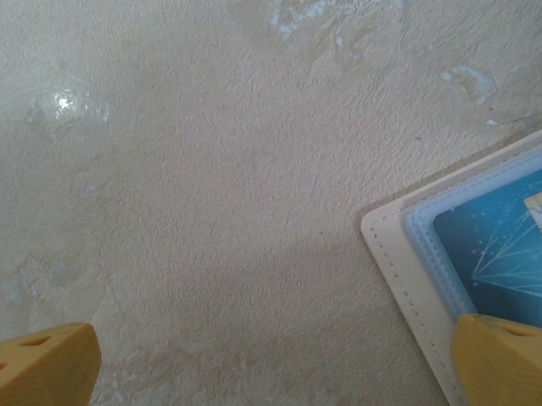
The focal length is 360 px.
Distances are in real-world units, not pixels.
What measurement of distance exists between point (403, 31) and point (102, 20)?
10.2 cm

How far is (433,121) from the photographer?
0.105 metres

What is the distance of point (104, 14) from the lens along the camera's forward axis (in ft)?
0.412

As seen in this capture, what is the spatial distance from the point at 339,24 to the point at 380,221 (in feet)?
0.205

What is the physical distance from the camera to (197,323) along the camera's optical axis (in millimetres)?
112

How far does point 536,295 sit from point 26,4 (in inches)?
7.52

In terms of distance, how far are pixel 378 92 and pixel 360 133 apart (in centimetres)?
1.4

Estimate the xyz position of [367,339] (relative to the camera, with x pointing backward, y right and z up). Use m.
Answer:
(-0.103, 0.028, -0.040)

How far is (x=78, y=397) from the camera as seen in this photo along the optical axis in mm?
86

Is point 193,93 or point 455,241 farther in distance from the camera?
point 193,93

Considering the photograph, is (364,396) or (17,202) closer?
(364,396)

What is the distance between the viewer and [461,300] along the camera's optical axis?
0.096 metres

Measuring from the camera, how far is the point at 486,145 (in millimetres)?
102

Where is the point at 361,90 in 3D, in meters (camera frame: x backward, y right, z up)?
(-0.109, 0.028, 0.034)

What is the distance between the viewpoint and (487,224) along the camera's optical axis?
9.5 cm

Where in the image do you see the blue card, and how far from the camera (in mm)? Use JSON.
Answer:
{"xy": [511, 243], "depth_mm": 94}

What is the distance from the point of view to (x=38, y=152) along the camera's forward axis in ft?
0.412

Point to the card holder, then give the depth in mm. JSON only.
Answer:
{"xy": [397, 252], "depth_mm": 102}
